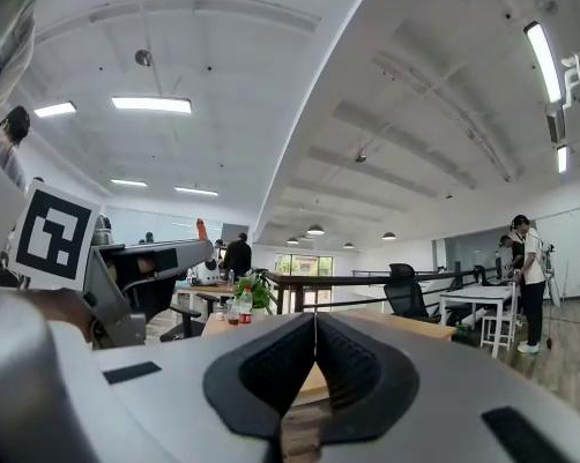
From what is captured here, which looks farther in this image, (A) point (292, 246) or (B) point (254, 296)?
(A) point (292, 246)

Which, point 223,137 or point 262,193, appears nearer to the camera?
point 223,137

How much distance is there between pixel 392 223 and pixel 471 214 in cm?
324.5

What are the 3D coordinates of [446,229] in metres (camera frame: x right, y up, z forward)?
(5.167, 0.061, 4.472)

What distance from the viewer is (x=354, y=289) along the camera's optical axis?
822.1 centimetres

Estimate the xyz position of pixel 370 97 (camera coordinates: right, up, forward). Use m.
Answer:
(1.185, 2.103, 2.135)

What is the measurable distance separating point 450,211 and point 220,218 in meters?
7.682

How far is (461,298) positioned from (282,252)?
641.7cm

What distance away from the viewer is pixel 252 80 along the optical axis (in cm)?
217.7

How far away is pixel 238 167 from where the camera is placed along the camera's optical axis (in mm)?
4800

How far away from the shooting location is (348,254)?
24.721 ft

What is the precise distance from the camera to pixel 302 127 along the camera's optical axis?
1.268 m

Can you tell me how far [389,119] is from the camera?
2450 millimetres

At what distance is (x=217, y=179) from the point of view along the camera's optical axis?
218.37 inches

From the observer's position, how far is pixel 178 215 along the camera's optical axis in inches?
208.85

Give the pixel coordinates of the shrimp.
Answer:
(202, 231)

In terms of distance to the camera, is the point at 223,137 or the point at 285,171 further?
the point at 223,137

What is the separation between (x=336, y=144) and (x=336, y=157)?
45.8 cm
